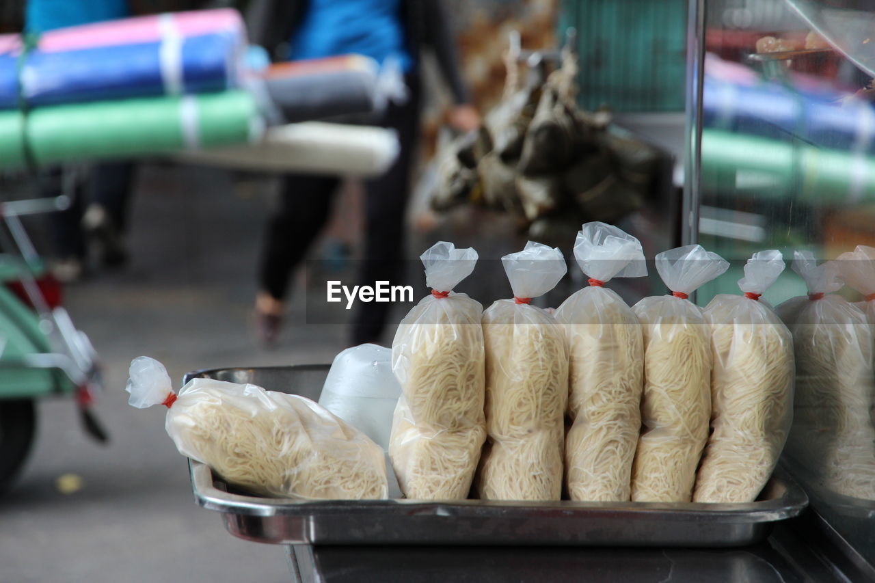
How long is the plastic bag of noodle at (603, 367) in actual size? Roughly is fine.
About 203 mm.

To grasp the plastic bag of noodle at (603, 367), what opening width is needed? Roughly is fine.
About 54 mm.

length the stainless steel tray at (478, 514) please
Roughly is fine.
About 423 mm.

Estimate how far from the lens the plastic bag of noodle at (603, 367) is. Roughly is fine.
About 1060 mm.

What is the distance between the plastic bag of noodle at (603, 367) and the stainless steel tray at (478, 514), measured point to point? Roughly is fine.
About 144 mm.

